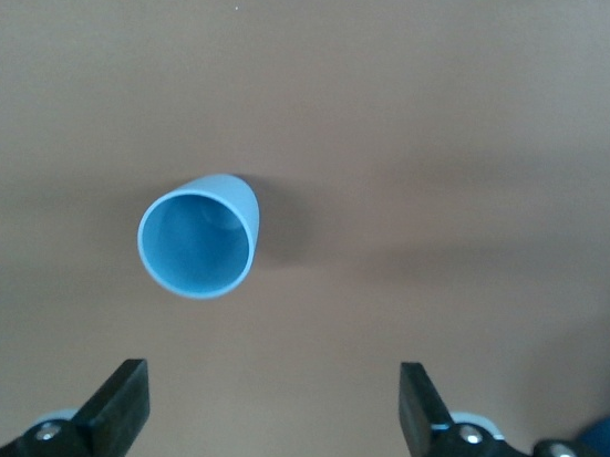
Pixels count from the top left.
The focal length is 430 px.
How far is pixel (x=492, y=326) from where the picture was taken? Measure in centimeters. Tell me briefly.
About 42.2 cm from the camera.
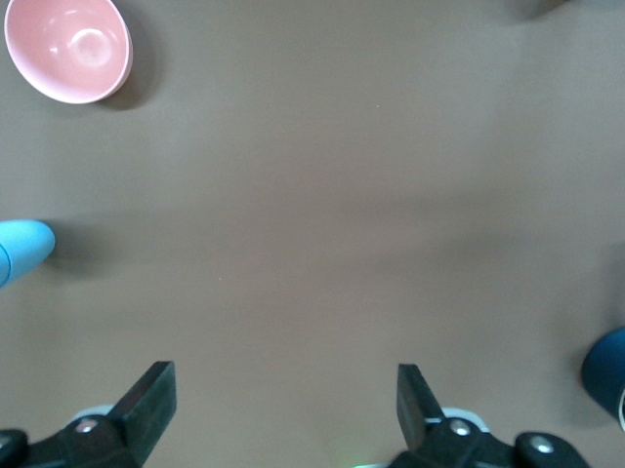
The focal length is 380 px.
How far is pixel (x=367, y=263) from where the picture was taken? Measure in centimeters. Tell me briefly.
About 57.4 cm from the camera.
